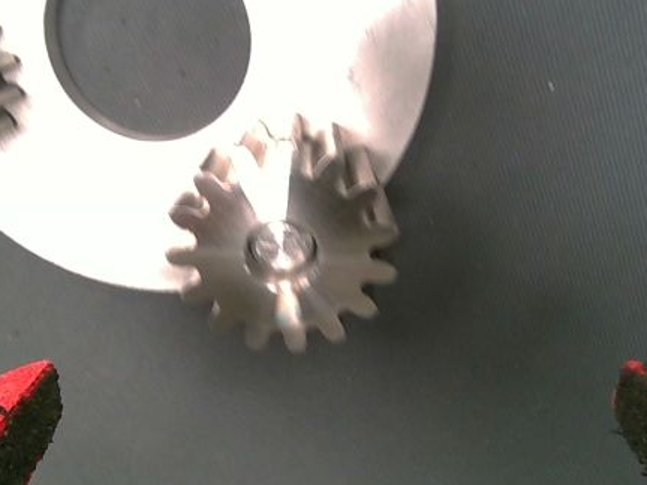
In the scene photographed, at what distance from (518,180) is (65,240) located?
5.05 inches

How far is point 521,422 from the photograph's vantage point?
0.195m

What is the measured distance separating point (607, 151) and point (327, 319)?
91mm

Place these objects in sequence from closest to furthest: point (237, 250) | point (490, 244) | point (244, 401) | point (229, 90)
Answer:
point (237, 250), point (229, 90), point (490, 244), point (244, 401)

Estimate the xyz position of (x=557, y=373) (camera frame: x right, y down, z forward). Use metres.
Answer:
(0.074, 0.042, 0.187)

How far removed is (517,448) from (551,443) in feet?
0.037

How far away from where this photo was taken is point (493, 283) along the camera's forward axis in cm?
17.4

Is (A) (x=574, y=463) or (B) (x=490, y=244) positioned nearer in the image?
(B) (x=490, y=244)

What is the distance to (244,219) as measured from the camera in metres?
0.123

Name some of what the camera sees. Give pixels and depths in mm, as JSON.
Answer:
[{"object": "gear", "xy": [282, 249], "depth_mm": 127}]

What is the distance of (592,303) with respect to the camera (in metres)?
0.177

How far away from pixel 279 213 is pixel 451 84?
0.060 m

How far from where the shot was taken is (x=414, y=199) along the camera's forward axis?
16.3cm

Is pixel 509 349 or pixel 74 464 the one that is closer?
pixel 509 349

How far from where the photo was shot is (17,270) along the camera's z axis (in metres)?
0.171

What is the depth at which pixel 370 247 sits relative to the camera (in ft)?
0.415

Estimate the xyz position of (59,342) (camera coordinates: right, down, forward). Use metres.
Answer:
(-0.086, 0.032, 0.182)

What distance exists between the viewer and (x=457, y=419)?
194 millimetres
